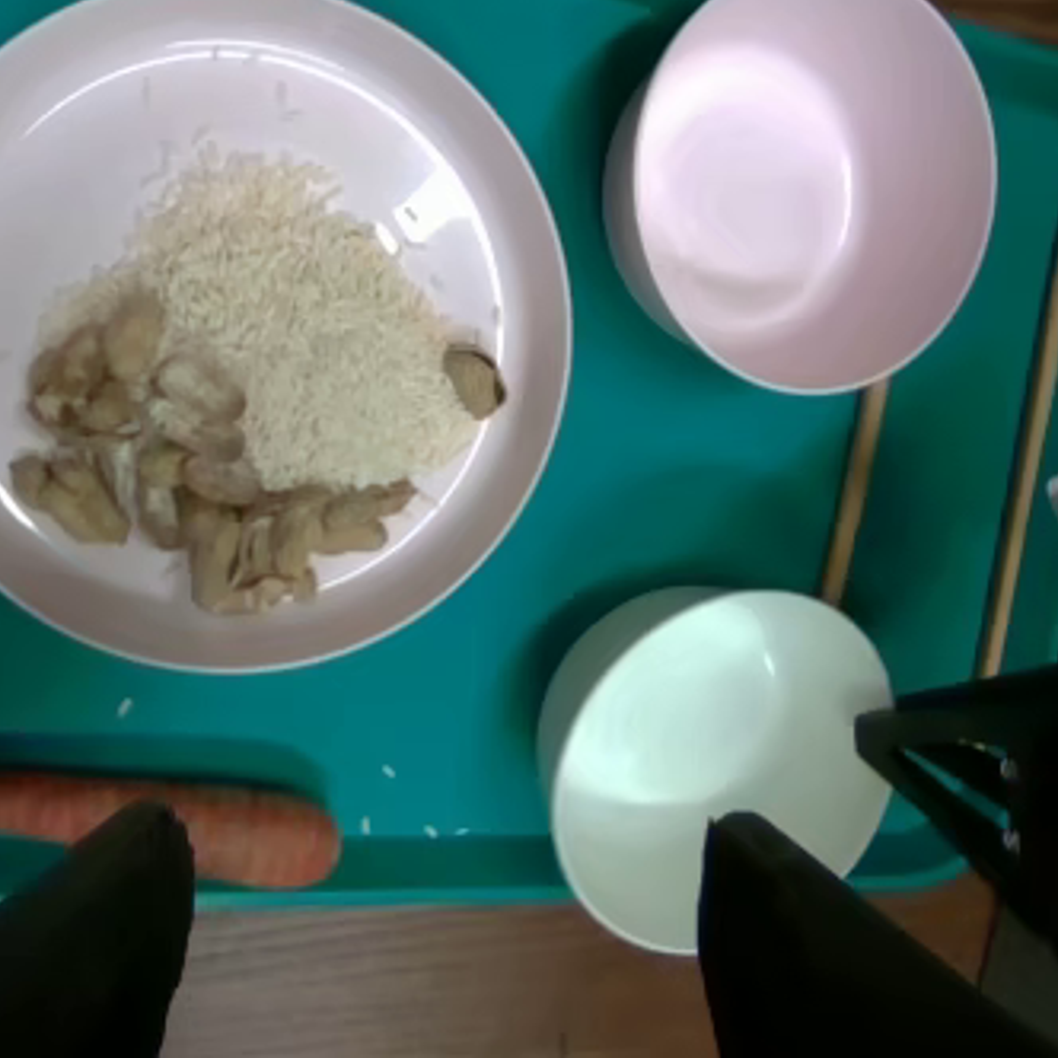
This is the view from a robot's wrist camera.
Compared with the bowl at pixel [804, 160], the carrot sits to the left in the photo.
If the robot picked up the tray at pixel [689, 482], it would carry it to the carrot by moving it to the left in the frame.
The way the tray at pixel [689, 482] must go, vertically in the frame, to land at the carrot is down.
The answer for where the bowl at pixel [804, 160] is vertically in the image relative to the tray at pixel [689, 482] is up.
